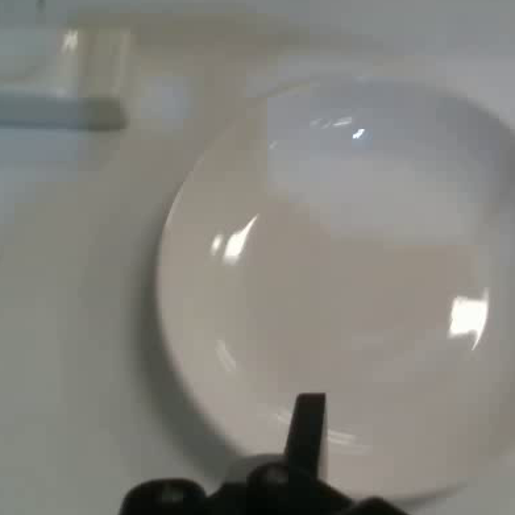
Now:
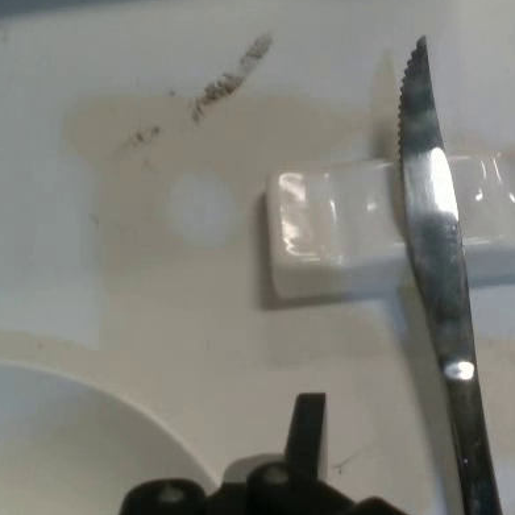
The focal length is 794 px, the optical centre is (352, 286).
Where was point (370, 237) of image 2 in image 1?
out of view
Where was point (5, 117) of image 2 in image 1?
out of view
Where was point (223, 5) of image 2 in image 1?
out of view
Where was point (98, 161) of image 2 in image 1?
out of view
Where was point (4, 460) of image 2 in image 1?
[414, 149]
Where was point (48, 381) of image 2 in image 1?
[453, 104]
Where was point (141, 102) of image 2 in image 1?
out of view
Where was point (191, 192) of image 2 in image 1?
out of view
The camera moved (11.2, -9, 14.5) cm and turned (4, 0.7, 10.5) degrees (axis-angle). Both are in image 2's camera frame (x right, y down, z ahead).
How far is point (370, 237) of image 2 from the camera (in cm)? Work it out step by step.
In image 1: out of view, so can't triangulate
Estimated depth ≈ 24.5 cm
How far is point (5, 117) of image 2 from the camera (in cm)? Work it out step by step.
In image 1: out of view, so can't triangulate
Estimated depth ≈ 28.3 cm
